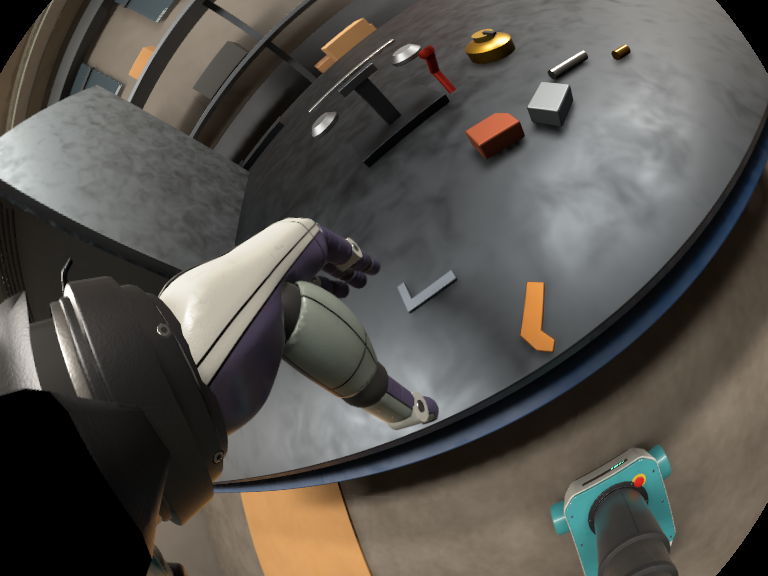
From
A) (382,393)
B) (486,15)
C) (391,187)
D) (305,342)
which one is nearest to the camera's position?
(305,342)

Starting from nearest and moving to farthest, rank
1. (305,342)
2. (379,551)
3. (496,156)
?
(305,342) < (496,156) < (379,551)

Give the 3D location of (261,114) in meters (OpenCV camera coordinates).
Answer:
(-1.399, -1.981, 2.349)

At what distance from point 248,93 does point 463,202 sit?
3.25m

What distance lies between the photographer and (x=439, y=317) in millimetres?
246

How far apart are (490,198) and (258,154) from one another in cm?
128.8

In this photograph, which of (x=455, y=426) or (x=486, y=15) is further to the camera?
(x=486, y=15)

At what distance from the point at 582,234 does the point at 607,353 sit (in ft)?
0.41

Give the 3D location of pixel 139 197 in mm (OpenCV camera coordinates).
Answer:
(-720, -266, 511)

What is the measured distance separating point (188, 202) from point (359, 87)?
0.71 metres

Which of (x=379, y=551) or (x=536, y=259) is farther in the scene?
(x=379, y=551)

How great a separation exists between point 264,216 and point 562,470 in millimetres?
1308

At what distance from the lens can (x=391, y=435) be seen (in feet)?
0.76

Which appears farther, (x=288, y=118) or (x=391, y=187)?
(x=288, y=118)

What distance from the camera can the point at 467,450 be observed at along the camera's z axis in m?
0.90

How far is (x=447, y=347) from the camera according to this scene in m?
0.23

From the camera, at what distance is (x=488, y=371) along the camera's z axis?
19.9 cm

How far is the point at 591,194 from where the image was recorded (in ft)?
0.59

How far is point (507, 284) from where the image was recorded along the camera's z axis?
0.701 ft

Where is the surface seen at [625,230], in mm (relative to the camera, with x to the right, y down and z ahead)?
(204, -48, 154)

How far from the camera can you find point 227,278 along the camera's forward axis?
0.06 metres

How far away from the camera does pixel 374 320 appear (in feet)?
0.97

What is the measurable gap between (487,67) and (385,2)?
9.896 ft
